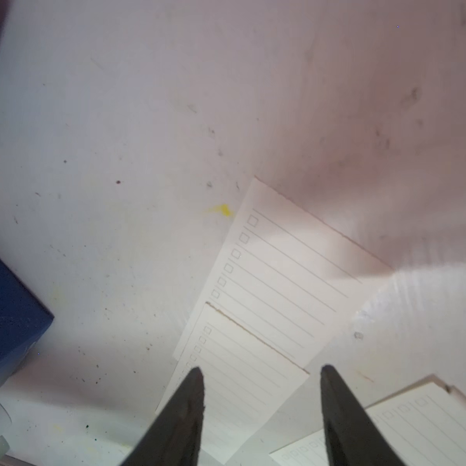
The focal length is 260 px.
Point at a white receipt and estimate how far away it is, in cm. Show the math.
Location: (291, 280)
Opposite edges: (213, 267), (341, 327)
Span in the image = √((341 − 213)² + (327 − 267)²) = 141 px
True span ≈ 7.2 cm
Distance from the camera = focal length × true span ÷ span in the image = 260 × 7.2 ÷ 141 = 13.3 cm
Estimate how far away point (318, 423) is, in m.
0.164
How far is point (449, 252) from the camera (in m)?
0.101
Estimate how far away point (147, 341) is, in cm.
19.0
